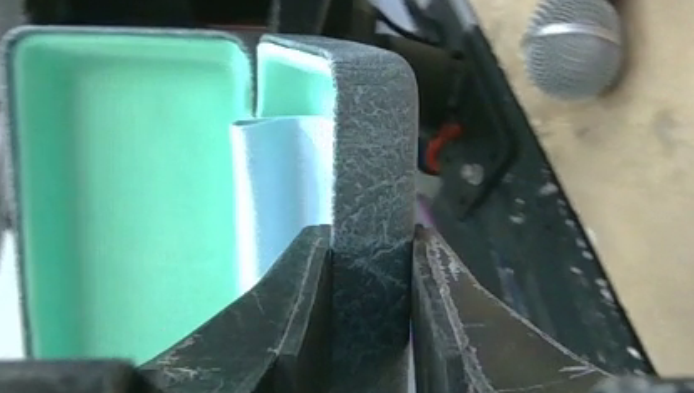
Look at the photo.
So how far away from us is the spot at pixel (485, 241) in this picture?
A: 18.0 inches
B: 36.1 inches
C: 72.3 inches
A
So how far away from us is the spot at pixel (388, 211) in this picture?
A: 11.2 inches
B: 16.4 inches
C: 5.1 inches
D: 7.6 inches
C
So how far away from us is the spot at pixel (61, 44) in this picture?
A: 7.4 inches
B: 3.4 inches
A
